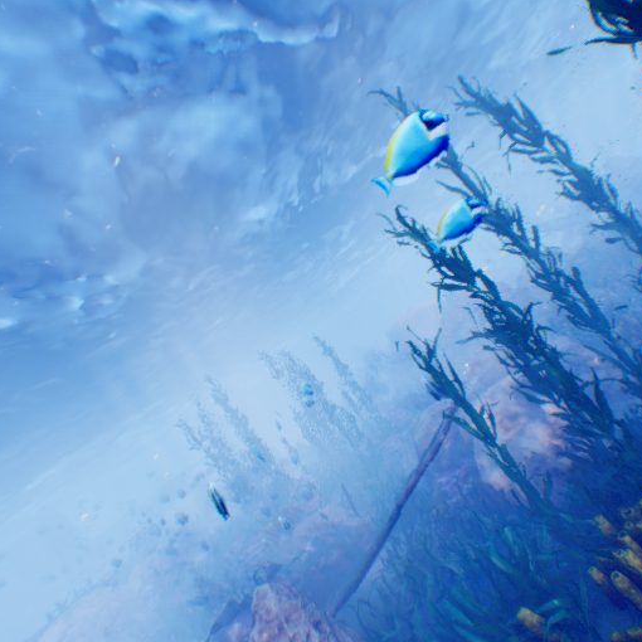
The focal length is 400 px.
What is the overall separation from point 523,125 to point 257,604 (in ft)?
34.4

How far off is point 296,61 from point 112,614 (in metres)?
25.3

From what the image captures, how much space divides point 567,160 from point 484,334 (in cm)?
402

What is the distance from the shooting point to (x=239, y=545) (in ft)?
61.5

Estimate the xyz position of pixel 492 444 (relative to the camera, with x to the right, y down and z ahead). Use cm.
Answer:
(275, 196, 661)

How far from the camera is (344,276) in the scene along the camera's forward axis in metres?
45.0

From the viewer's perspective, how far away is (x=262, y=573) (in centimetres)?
1400

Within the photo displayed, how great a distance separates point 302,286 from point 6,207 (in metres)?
27.4

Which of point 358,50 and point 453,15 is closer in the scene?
point 358,50

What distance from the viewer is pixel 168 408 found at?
146 feet

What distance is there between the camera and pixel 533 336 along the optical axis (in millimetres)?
5636

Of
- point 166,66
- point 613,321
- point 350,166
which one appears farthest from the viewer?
point 350,166

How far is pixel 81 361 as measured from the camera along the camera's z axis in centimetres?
2023

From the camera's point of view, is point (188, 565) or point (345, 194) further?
point (188, 565)

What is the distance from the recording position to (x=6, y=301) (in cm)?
1283

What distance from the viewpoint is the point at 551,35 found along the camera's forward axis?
23286mm

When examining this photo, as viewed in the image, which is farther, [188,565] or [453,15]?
[188,565]

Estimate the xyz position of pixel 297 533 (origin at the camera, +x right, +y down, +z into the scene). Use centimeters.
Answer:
(-83, 741, 1463)

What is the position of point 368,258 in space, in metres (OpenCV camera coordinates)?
(5.29, -7.19, 45.19)

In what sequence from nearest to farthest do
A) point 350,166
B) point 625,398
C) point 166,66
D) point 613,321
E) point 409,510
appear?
1. point 166,66
2. point 625,398
3. point 409,510
4. point 613,321
5. point 350,166

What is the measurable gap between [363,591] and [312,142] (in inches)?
606

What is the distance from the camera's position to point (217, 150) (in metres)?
13.0

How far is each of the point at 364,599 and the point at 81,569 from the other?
4426cm
